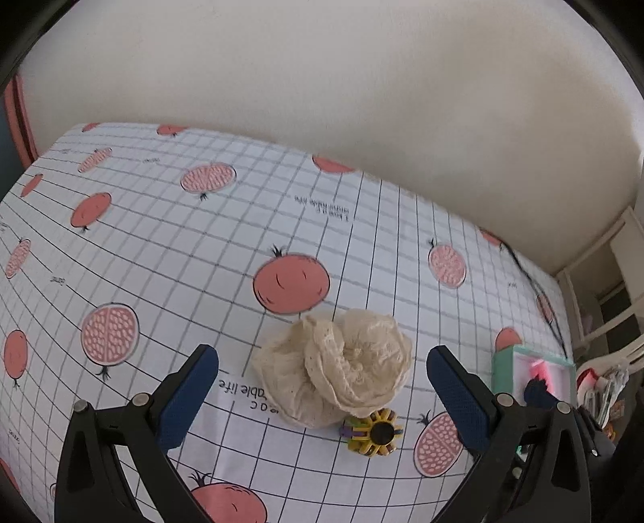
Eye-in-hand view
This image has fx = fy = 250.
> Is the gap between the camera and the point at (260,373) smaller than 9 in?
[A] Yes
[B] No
[A] Yes
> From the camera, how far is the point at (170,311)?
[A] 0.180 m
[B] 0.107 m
[A] 0.180 m
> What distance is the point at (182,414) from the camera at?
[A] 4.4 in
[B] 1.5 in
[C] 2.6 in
[C] 2.6 in
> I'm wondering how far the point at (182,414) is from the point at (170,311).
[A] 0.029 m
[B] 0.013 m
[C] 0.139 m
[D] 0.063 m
[C] 0.139 m
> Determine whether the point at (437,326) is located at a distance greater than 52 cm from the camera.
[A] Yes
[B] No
[B] No
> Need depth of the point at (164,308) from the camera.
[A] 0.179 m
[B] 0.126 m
[A] 0.179 m
